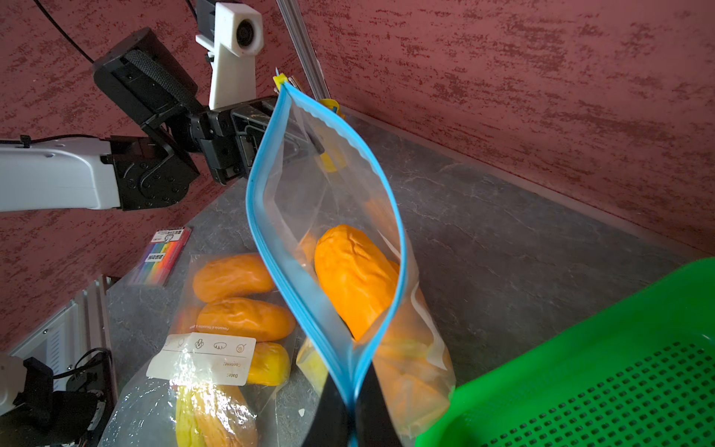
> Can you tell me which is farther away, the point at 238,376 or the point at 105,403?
the point at 105,403
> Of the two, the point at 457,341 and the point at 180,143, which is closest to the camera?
the point at 180,143
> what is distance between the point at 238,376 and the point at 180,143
268 millimeters
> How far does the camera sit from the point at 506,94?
376 millimeters
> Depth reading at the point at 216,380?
310 millimeters
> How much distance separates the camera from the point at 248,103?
245 millimeters
